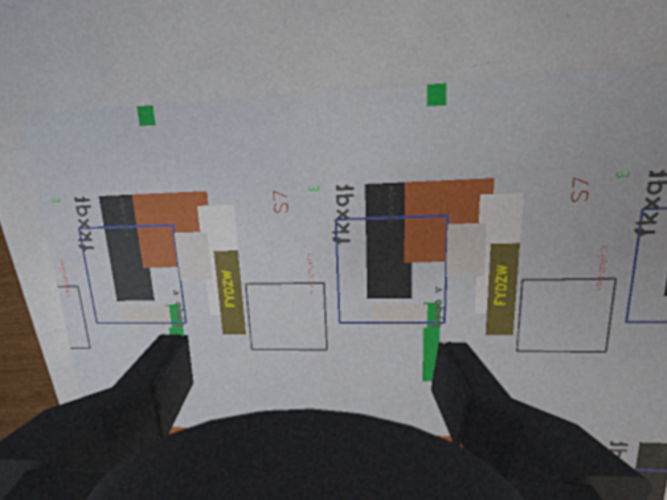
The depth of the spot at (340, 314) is 6.3 inches.
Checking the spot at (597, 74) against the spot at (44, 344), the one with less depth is the spot at (597, 74).
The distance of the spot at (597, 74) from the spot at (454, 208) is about 2.8 inches.
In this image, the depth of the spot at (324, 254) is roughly 6.1 inches.
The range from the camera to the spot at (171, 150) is 5.8 inches.
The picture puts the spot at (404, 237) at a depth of 5.9 inches.
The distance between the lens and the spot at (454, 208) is 5.8 inches.
